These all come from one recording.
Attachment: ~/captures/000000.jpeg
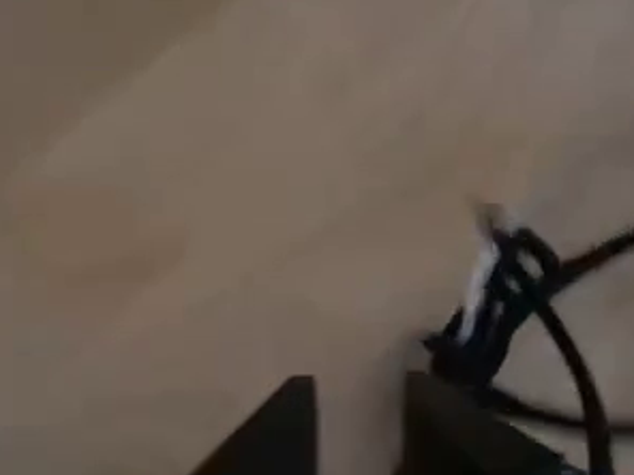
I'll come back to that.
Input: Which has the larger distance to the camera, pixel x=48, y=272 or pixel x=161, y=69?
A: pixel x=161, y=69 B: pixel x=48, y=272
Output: A
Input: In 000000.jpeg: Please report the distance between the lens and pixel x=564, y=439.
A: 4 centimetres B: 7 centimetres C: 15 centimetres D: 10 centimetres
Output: C
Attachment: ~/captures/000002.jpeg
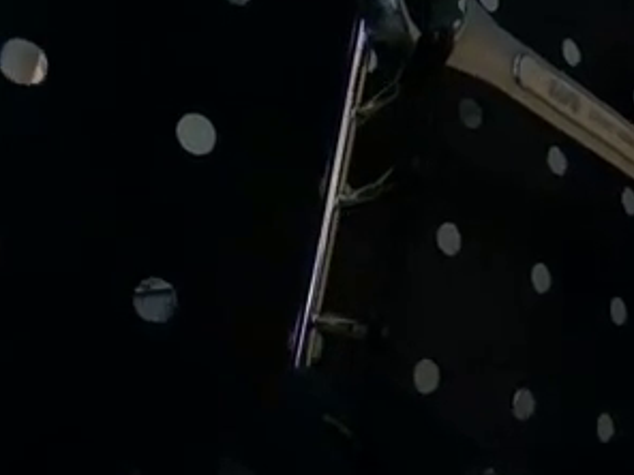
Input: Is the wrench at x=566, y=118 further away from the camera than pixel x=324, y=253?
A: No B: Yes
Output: B
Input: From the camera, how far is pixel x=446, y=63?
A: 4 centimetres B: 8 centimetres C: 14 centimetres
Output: C
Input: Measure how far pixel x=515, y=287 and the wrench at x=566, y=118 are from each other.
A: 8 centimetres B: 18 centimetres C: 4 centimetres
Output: C
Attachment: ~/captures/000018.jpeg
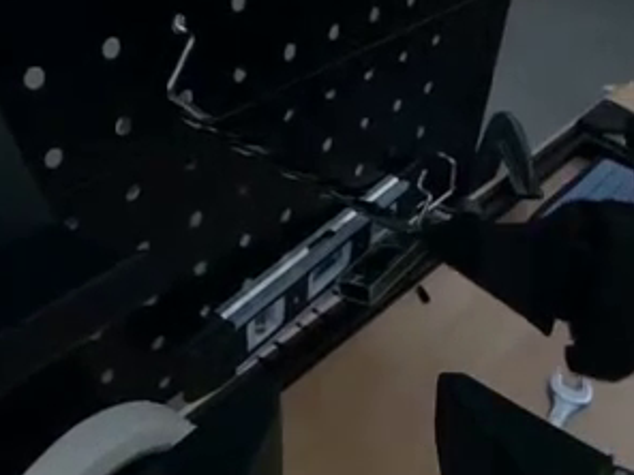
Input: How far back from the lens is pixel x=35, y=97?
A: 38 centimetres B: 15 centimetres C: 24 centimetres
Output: C
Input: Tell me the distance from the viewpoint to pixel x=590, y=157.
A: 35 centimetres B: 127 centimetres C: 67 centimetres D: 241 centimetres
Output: C
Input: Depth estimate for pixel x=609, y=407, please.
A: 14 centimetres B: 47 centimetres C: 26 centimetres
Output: B
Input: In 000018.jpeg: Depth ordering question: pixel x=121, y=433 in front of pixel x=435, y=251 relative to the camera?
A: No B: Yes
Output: B
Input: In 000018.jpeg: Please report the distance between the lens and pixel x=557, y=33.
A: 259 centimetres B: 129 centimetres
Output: A
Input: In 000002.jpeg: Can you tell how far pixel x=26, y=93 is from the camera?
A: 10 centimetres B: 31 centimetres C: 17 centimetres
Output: A
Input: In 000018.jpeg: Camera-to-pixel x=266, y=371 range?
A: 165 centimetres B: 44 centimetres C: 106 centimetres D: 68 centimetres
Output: B
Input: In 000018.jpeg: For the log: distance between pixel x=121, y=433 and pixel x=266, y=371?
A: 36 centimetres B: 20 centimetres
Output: B
